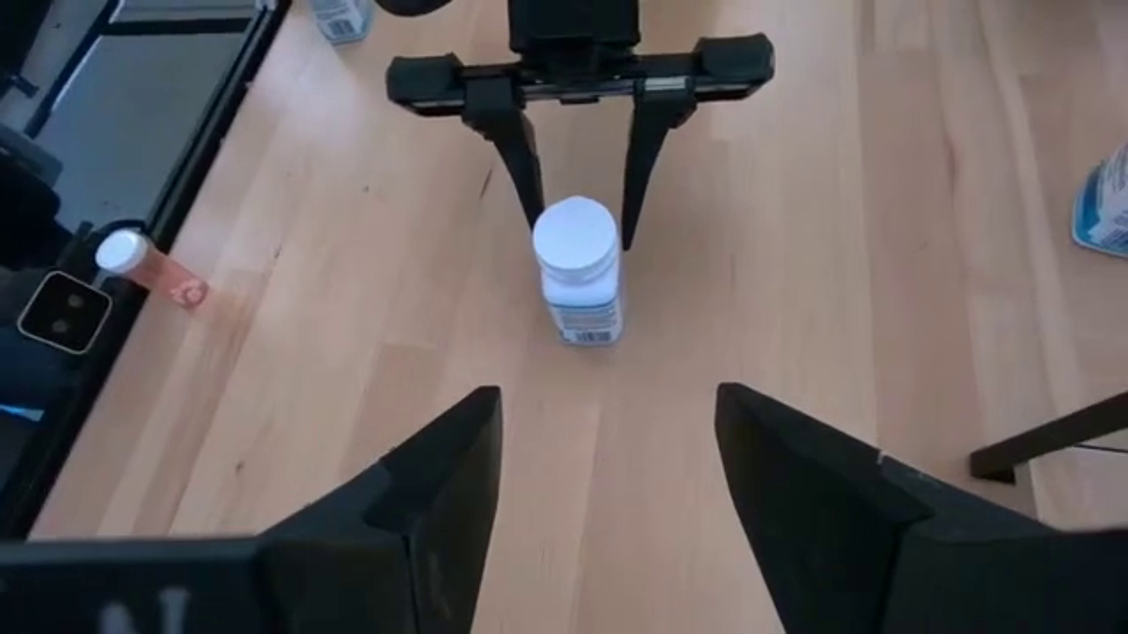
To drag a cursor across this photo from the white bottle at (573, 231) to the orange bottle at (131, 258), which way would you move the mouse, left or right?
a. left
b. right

a

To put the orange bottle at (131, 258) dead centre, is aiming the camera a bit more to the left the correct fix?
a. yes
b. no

a

